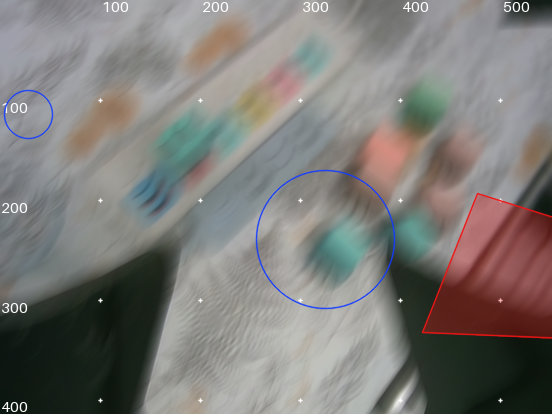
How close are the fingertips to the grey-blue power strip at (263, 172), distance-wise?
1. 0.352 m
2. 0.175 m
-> 2.
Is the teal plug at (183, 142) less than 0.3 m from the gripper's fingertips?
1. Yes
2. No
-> 1.
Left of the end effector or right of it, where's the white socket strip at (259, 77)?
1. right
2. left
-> 2.
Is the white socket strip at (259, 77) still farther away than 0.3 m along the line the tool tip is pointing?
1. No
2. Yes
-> 1.
